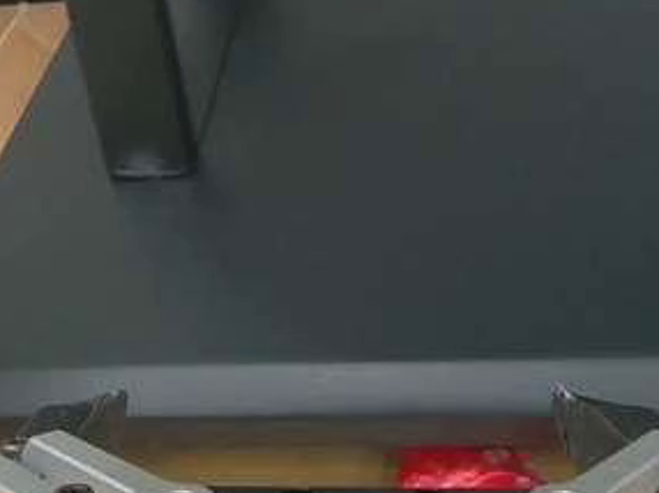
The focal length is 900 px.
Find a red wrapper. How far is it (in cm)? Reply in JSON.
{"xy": [468, 464], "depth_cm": 34.3}
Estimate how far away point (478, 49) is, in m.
0.461
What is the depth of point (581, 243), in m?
0.353
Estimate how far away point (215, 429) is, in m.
0.332
